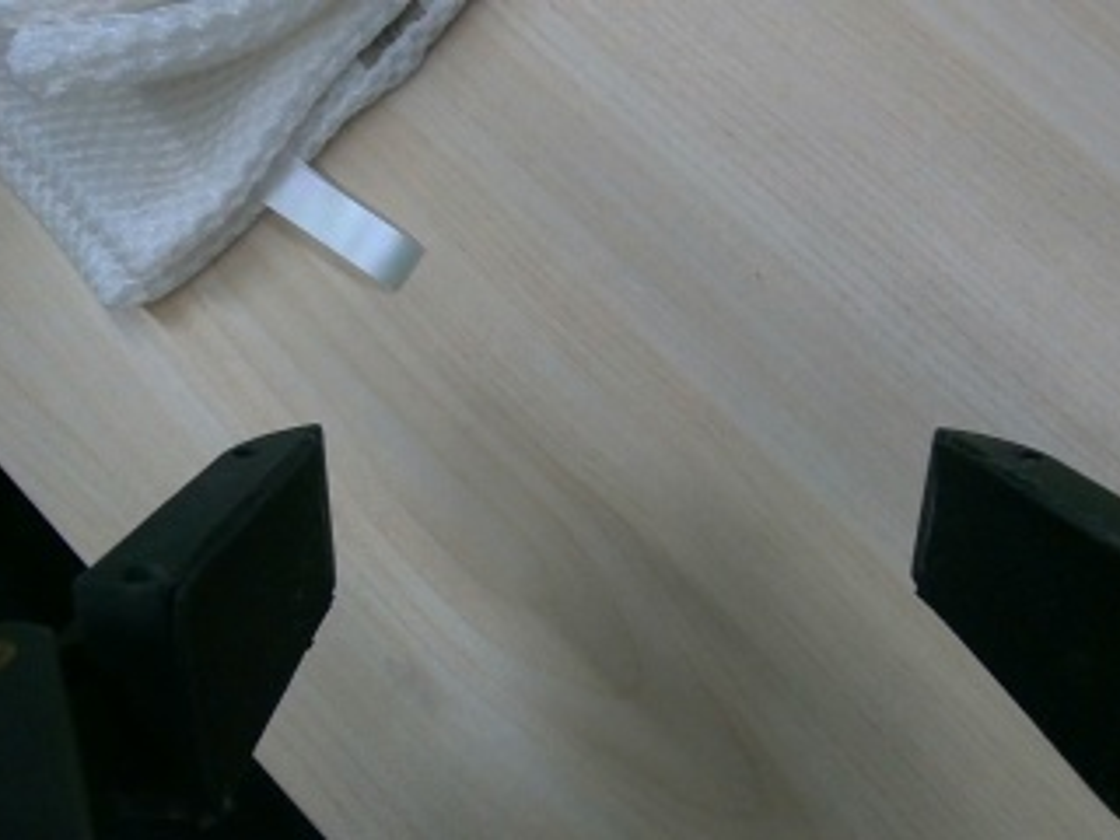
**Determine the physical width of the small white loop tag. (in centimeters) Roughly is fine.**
1 cm

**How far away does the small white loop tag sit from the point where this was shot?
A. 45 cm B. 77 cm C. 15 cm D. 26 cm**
C

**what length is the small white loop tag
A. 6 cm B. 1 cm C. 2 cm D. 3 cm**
D

